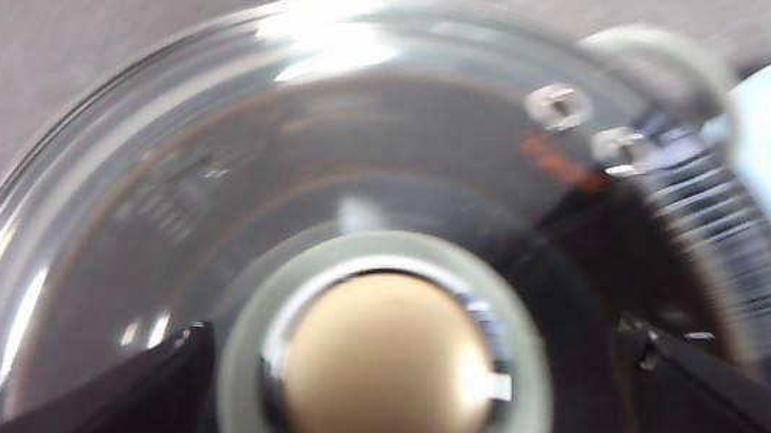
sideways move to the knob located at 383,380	Left by 0.6 cm.
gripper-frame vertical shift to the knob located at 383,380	Down by 0.3 cm.
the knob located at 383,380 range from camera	12.5 cm.
